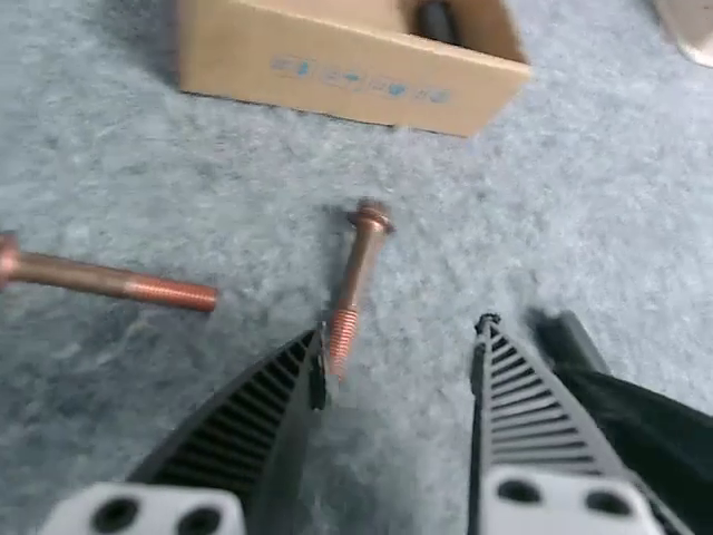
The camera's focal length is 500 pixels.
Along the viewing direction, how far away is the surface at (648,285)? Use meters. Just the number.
0.283
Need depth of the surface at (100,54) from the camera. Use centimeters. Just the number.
20.8
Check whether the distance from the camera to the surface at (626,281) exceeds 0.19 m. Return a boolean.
true
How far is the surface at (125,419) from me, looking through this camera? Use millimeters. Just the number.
160
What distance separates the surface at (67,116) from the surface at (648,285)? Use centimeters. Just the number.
29.7
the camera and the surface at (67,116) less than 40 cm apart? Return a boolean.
true
